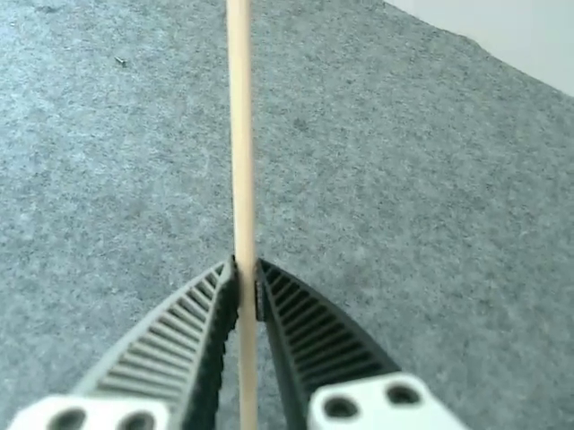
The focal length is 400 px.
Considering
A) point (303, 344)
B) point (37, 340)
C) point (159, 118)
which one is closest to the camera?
point (303, 344)

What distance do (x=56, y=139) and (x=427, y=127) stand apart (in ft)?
0.818

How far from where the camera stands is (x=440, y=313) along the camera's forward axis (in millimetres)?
224

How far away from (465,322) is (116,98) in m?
0.256

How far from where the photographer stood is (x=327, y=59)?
323mm

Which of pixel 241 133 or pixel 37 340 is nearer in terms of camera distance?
pixel 241 133

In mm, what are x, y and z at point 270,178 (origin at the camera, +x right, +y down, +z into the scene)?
(-10, -25, 255)

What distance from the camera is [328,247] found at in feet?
0.774

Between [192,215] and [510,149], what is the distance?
233 millimetres

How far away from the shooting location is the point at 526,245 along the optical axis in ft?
0.840

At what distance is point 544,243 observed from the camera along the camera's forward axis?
25.9cm

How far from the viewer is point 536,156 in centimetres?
29.8

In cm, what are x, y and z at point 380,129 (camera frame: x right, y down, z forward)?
(6.8, -6.4, 29.1)

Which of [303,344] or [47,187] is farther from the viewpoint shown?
[47,187]

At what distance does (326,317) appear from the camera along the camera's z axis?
10.2 cm

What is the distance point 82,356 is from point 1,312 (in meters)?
0.046

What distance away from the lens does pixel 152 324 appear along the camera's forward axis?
0.322 ft

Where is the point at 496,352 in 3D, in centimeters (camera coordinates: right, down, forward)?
(11.2, 7.2, 21.8)

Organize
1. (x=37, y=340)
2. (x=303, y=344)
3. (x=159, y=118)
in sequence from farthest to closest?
(x=159, y=118) → (x=37, y=340) → (x=303, y=344)

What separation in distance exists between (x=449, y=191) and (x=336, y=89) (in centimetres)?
11.2

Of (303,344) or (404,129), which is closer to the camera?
(303,344)

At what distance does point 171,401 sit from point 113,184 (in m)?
0.184

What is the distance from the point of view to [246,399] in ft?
0.452
